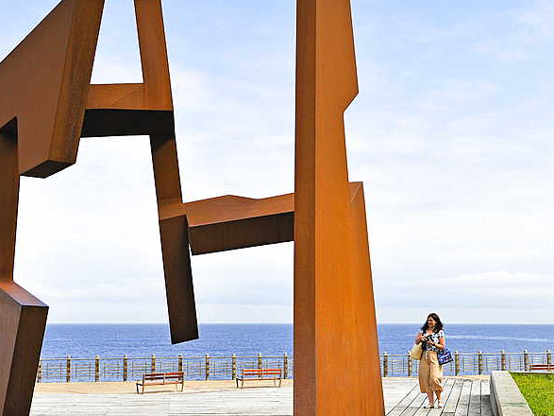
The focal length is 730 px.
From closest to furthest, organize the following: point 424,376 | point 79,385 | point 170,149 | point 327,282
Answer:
1. point 327,282
2. point 170,149
3. point 424,376
4. point 79,385

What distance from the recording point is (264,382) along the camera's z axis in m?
20.6

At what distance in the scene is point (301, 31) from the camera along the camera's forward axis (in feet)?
20.8

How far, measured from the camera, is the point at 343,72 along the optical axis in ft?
25.4

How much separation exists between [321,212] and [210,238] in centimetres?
251

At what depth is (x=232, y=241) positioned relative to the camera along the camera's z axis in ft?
27.4

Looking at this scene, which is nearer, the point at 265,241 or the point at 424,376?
the point at 265,241

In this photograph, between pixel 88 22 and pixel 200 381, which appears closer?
pixel 88 22

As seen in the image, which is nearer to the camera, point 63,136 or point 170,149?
point 63,136

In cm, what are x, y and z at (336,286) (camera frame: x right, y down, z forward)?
(54, 72, 675)

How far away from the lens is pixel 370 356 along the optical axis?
8.86m

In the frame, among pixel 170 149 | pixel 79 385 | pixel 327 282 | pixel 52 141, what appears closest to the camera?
pixel 327 282

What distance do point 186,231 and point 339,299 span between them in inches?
98.6

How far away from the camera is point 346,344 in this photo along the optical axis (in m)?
7.23

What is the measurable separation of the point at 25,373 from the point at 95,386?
13.4 meters

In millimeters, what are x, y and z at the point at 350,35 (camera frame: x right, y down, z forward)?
(830, -1964, 8522)

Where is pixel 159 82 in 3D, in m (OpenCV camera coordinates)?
(-1.38, -1.47, 8.58)

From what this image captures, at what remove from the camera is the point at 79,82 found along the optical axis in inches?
312

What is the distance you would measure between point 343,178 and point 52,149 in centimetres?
316

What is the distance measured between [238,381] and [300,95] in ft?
43.5

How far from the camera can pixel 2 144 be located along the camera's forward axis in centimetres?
946

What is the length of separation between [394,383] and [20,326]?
11041mm

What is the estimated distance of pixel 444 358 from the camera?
1112cm
